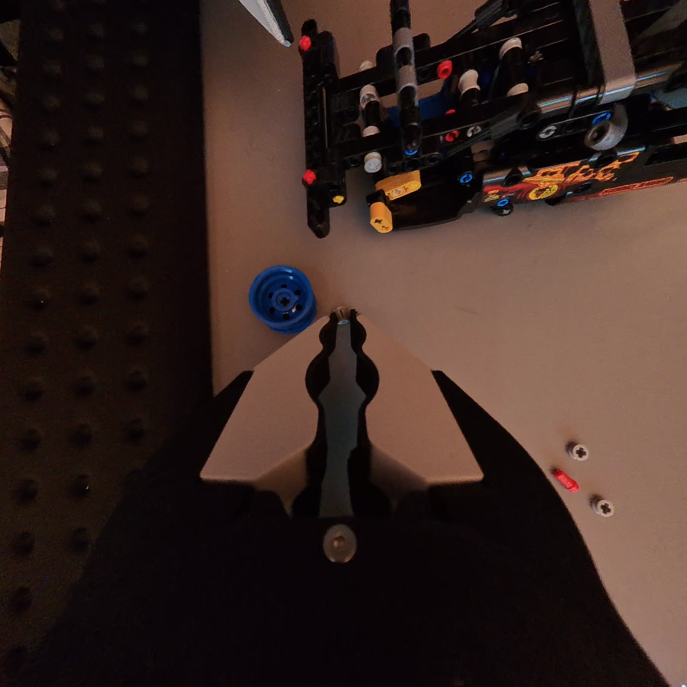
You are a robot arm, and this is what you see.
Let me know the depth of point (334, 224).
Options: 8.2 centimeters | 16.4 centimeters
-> 16.4 centimeters
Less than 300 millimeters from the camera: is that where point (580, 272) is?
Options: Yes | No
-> Yes
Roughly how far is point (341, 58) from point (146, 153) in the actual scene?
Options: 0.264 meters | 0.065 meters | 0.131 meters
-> 0.131 meters
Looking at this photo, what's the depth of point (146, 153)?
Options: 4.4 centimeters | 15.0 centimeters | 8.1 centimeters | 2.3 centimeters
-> 15.0 centimeters
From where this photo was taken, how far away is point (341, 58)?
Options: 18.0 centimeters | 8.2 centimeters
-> 18.0 centimeters
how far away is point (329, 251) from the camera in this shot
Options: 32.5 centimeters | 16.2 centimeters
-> 16.2 centimeters
